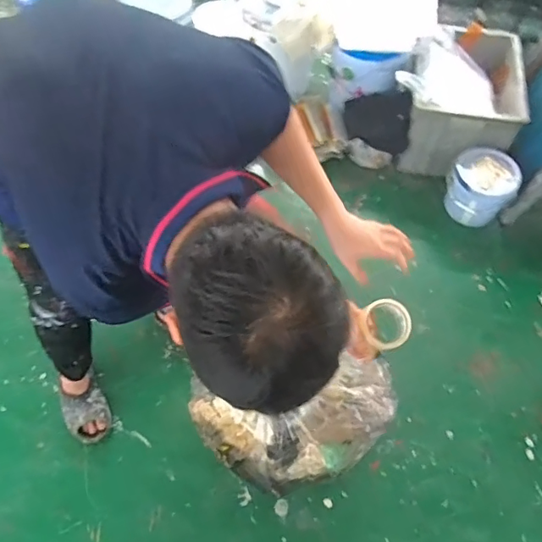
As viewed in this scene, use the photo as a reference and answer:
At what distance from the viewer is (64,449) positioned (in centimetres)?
136.3

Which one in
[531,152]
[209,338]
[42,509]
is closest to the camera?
[209,338]

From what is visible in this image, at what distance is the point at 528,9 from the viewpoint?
211.2 cm

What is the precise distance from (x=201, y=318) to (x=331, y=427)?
619 millimetres

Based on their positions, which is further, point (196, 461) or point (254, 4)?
point (254, 4)

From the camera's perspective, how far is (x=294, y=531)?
1275mm

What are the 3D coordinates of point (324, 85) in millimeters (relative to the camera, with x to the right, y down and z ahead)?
(213, -738, 1983)

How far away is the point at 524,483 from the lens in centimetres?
133.5

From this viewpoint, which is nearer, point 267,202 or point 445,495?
point 445,495

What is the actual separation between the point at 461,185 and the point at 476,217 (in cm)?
11.9

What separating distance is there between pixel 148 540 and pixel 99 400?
0.387 metres

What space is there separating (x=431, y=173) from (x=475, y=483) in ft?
3.333

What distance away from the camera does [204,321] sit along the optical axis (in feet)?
1.543

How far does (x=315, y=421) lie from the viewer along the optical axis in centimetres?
95.2

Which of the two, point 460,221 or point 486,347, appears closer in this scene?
point 486,347

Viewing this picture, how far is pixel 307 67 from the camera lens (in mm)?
1934

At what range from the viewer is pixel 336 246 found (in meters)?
0.889

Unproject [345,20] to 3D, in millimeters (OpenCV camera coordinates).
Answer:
(252, -842, 1680)

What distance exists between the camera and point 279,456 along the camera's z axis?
0.967 meters

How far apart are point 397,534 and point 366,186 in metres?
1.134

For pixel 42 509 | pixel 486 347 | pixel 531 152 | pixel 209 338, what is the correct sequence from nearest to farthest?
pixel 209 338 → pixel 42 509 → pixel 486 347 → pixel 531 152

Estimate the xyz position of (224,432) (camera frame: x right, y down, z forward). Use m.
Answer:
(-0.093, 0.324, 1.004)

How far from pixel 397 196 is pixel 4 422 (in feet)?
4.751
